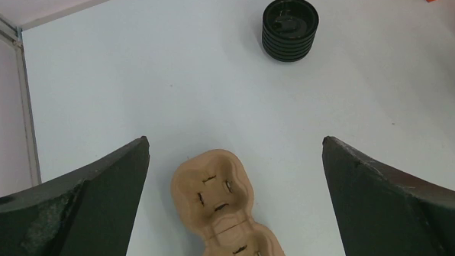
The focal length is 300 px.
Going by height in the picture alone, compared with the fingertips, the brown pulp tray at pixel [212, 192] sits lower.
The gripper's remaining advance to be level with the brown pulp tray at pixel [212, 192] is 10.4 centimeters.
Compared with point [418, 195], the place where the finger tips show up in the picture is higher.
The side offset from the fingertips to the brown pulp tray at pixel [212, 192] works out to 3.5 centimeters to the left.
